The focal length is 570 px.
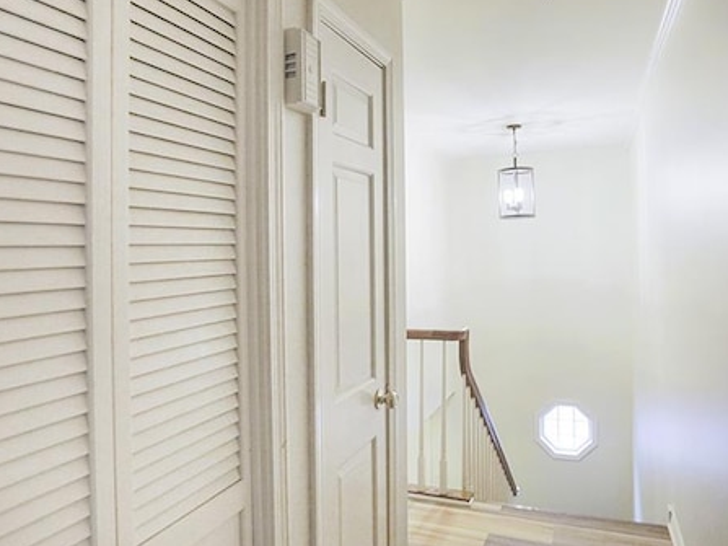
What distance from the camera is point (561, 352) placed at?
221 inches

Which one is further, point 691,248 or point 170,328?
point 691,248

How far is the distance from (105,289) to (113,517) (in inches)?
14.1

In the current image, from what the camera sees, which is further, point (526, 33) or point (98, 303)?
point (526, 33)

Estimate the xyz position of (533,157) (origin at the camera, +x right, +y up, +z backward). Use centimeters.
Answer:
(171, 116, -574)

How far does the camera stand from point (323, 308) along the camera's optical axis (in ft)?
4.90

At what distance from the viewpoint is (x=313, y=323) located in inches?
56.4

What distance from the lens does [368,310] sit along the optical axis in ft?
5.88

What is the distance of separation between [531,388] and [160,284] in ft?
17.1

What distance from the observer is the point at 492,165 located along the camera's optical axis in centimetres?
585

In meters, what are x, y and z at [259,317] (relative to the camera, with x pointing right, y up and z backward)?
(-0.23, -0.10, -1.27)

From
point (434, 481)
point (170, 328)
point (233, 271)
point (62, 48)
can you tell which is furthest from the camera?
point (434, 481)

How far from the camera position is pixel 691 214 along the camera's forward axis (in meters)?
2.05

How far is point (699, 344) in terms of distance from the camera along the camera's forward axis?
1.96m

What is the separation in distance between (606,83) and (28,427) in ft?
11.1

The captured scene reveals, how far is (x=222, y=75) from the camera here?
3.96ft

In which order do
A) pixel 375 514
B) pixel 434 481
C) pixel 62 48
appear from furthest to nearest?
pixel 434 481
pixel 375 514
pixel 62 48

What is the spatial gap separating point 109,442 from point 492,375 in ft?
17.4

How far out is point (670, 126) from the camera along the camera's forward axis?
8.13 feet

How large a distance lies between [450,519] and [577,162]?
3.87 m

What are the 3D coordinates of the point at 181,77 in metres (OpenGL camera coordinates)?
(-0.35, 0.37, -1.09)

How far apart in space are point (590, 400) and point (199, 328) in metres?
5.17

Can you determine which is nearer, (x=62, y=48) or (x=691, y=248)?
(x=62, y=48)
